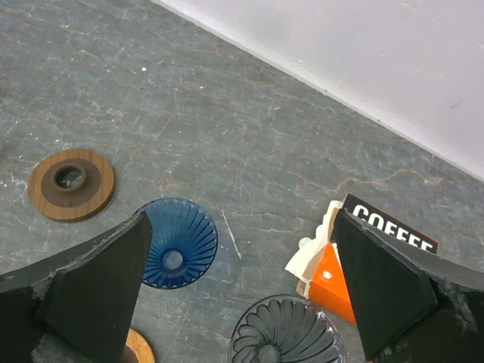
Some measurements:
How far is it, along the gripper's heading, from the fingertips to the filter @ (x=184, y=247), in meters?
0.105 m more.
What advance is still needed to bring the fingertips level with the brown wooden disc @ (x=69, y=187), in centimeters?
17.4 cm along the approach axis.
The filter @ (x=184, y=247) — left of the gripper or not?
yep
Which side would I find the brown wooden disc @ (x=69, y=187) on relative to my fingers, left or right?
For the brown wooden disc @ (x=69, y=187), it's left.
